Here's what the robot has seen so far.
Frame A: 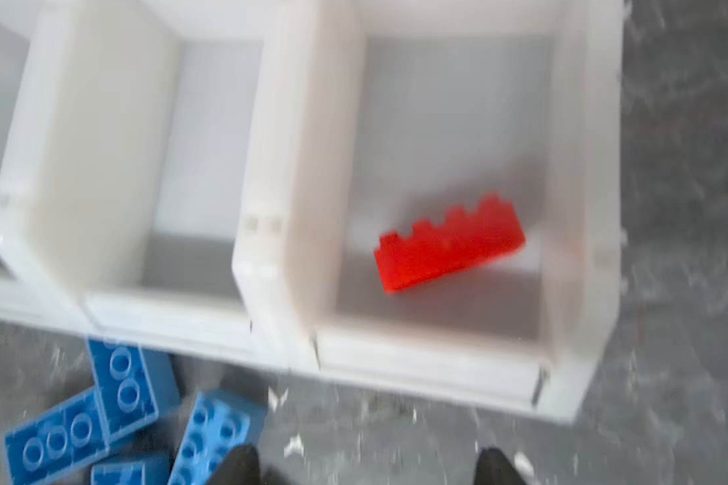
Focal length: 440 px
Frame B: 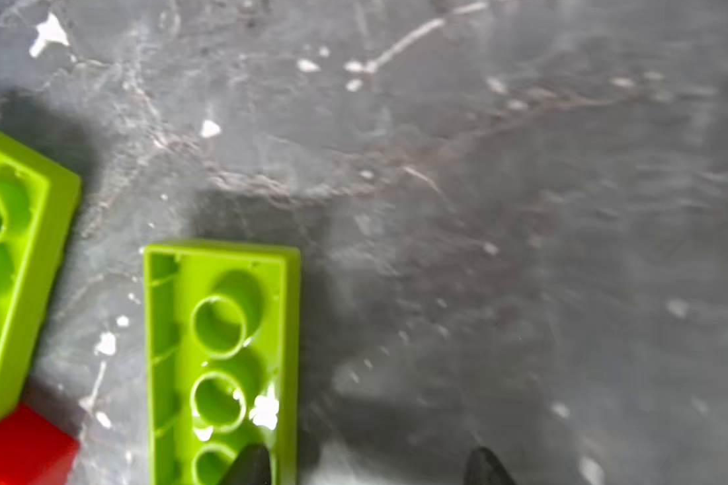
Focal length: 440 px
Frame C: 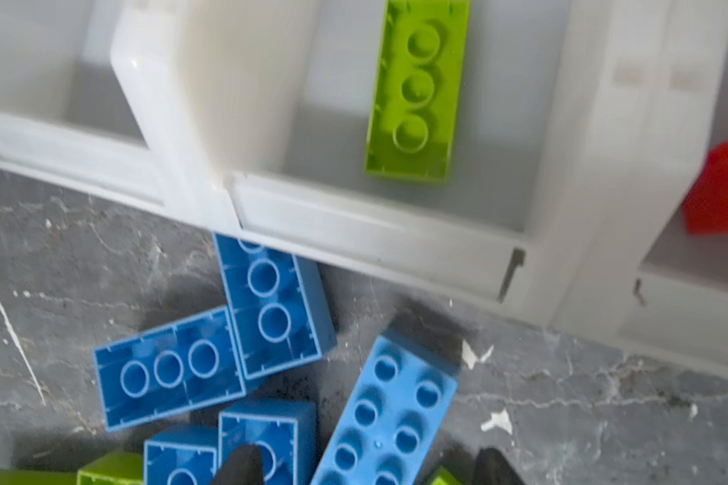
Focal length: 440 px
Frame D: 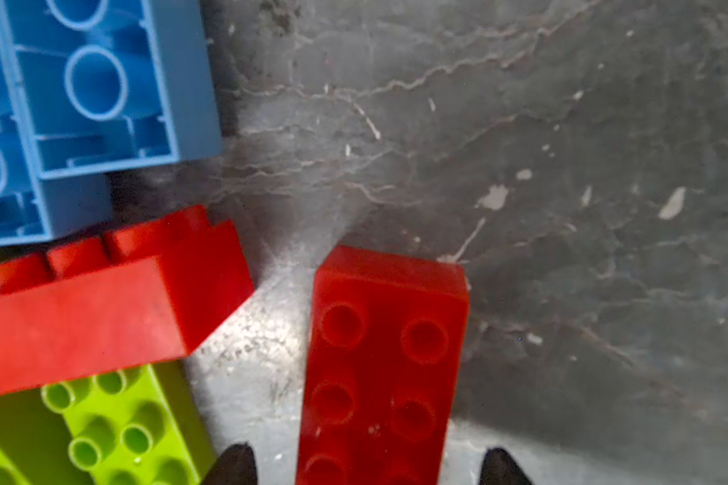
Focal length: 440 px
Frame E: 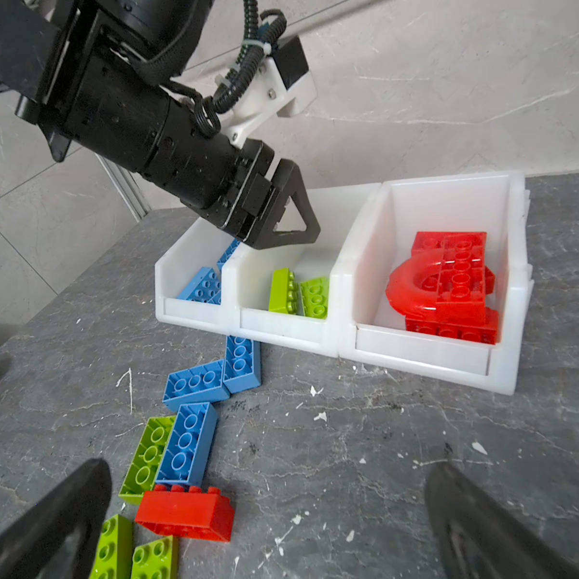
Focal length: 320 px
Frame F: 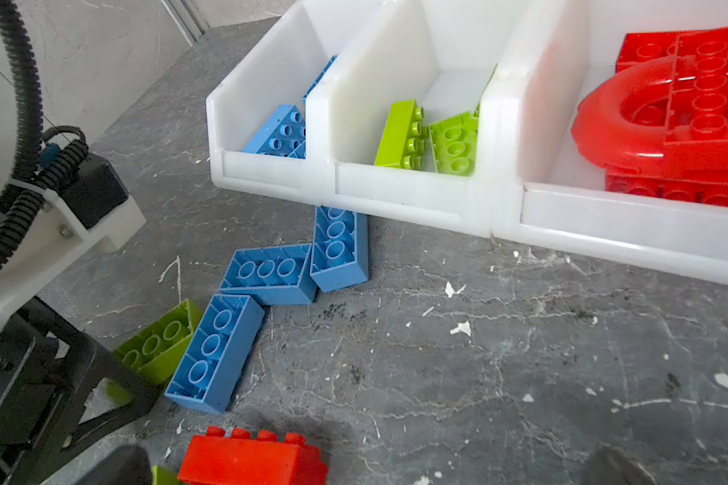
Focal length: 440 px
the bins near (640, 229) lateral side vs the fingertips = right
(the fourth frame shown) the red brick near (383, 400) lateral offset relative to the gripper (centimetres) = right by 0.4
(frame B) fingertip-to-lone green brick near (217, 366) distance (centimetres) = 3.7
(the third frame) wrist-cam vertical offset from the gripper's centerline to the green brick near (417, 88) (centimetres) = up by 5.2
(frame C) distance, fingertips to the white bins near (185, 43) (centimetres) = 10.6
